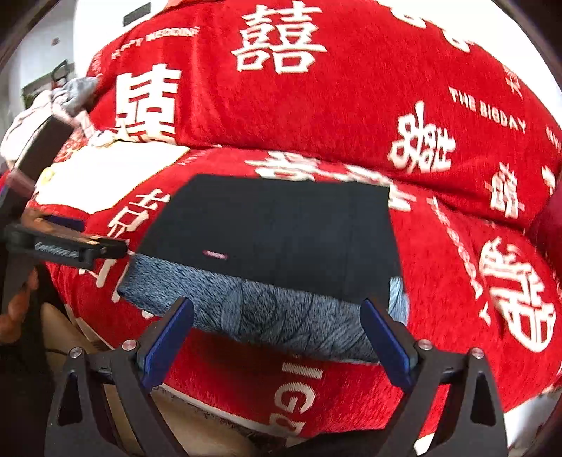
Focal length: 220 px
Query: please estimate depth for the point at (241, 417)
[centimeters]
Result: About 16.4 centimetres.
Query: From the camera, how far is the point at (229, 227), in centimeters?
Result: Maybe 20.5 centimetres.
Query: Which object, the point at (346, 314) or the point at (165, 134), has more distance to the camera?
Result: My answer is the point at (165, 134).
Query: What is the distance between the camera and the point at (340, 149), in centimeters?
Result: 47.3 centimetres, roughly.
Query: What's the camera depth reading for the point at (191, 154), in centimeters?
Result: Somewhere near 54.0 centimetres.
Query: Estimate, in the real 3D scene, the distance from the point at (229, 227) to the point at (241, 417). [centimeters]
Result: approx 19.9 centimetres
